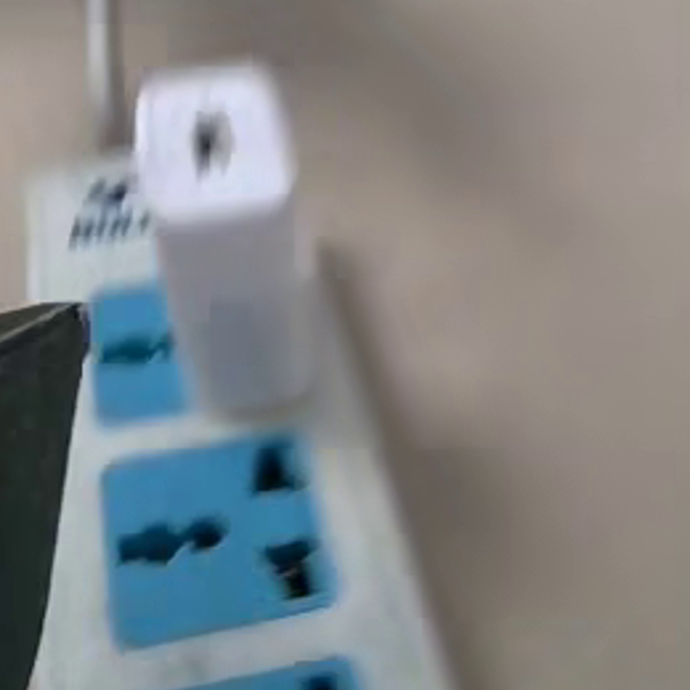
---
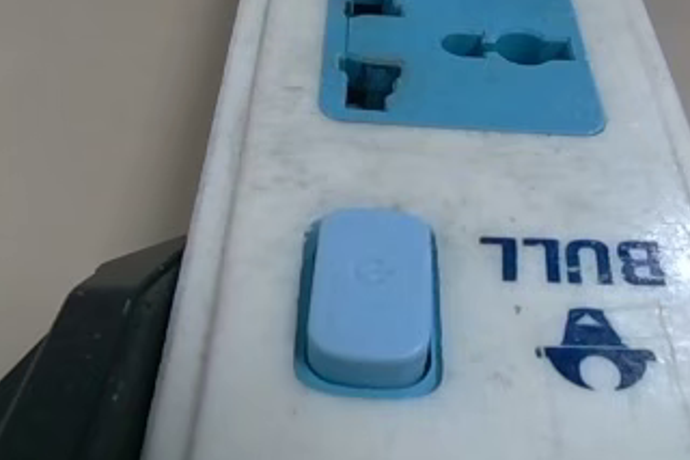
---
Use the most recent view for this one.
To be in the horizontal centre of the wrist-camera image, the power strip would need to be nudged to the left.
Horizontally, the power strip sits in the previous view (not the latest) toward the left.
